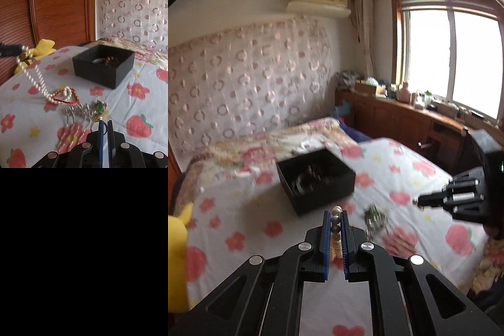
the strawberry-and-flower printed bedspread at (159, 112) observed depth: 18.0 centimeters
depth reading for the spot at pixel (134, 63): 34.4 centimeters
est. distance the spot at pixel (64, 16) to the spot at pixel (116, 22): 133.5 centimeters
spatial distance the black open-topped cardboard box at (104, 67) to the strawberry-and-flower printed bedspread at (159, 112): 15.2 centimeters
